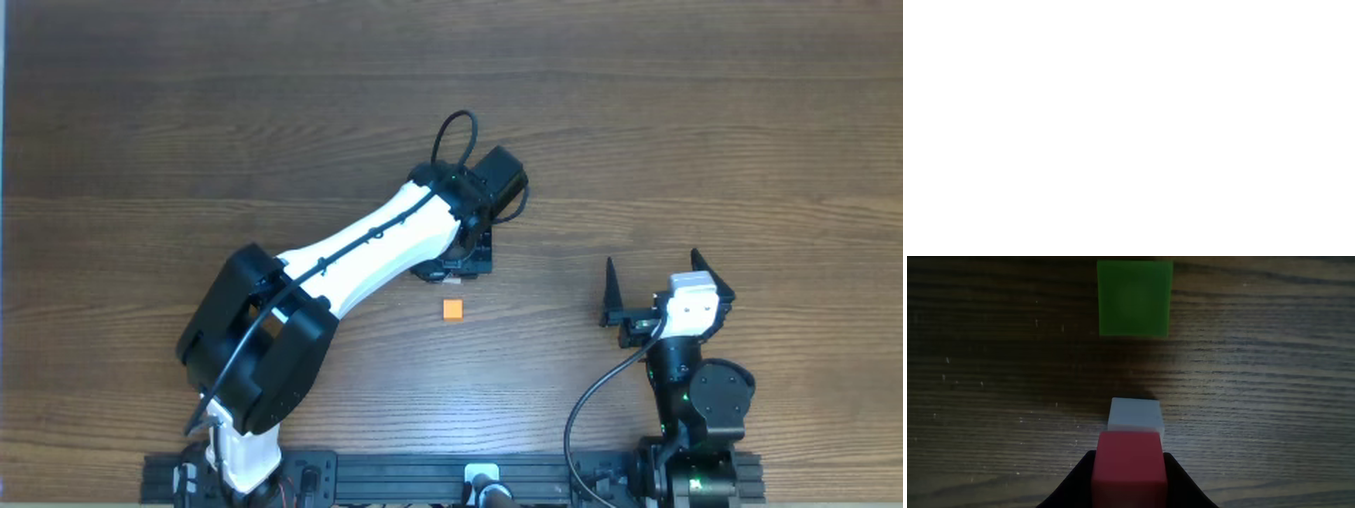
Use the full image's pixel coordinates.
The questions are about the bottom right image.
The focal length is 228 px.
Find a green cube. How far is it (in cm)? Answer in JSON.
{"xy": [1134, 298], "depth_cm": 8.3}
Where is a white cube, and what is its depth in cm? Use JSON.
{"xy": [1134, 413], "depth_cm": 11.1}
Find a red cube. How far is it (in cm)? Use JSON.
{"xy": [1129, 474], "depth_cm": 7.6}
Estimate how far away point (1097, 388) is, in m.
0.122
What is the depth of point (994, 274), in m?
0.102
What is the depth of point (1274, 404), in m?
0.124
